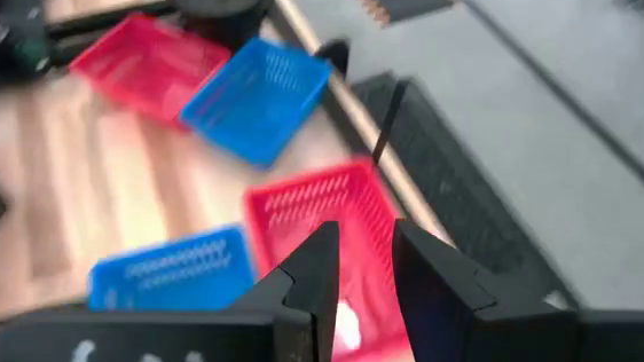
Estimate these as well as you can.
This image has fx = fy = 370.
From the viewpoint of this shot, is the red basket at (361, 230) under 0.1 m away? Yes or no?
No
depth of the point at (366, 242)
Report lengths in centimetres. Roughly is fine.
Somewhere near 35 cm.
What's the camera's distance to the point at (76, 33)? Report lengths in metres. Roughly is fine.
Approximately 0.52 m.
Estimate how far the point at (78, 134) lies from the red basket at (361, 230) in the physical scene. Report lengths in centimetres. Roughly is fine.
Around 36 cm.
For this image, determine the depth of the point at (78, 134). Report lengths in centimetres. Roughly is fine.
45 cm from the camera.
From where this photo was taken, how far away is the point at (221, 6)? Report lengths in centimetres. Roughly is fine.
About 45 cm from the camera.
